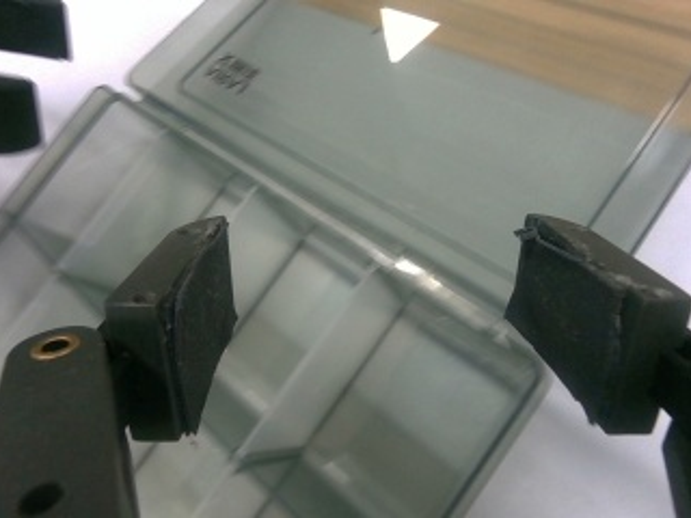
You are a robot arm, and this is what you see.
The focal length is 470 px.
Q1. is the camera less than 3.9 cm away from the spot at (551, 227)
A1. No.

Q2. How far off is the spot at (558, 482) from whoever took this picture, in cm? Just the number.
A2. 13.4

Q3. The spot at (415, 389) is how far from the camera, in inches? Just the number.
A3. 6.0

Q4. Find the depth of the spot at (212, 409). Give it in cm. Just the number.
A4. 17.2

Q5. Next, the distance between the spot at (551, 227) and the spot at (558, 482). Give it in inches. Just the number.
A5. 3.3

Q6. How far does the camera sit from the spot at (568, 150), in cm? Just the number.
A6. 16.4

